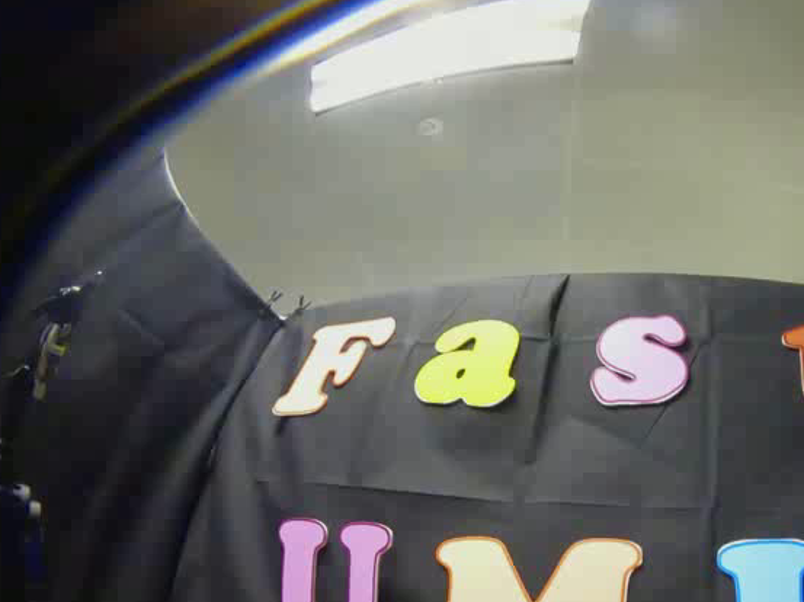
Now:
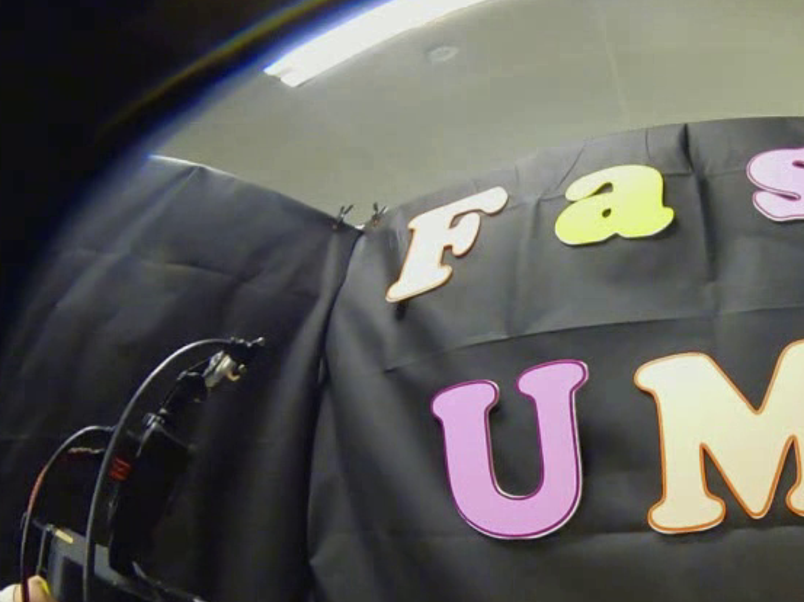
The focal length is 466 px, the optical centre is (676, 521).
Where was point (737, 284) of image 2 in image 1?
[549, 471]
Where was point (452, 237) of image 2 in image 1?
[339, 363]
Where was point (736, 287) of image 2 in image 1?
[547, 474]
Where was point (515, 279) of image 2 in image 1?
[370, 425]
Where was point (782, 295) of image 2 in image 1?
[586, 490]
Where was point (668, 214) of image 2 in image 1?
[509, 385]
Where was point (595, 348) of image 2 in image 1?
[412, 514]
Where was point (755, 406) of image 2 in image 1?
[532, 598]
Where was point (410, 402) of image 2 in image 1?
[267, 518]
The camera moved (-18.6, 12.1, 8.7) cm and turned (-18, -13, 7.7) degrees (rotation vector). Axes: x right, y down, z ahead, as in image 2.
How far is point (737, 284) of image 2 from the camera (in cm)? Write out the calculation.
In image 1: (549, 471)
Lens distortion: too large to triangulate
Depth by eye ≈ 69.4 cm
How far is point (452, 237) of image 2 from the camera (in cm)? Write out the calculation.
In image 1: (339, 363)
Lens distortion: too large to triangulate
Depth by eye ≈ 78.5 cm
